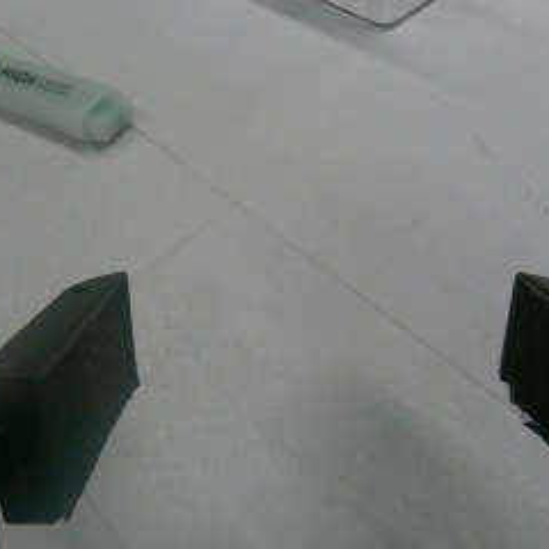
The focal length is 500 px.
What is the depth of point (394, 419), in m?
0.13
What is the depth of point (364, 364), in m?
0.14
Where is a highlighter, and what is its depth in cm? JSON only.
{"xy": [74, 106], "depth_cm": 18.6}
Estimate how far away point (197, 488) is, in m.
0.12
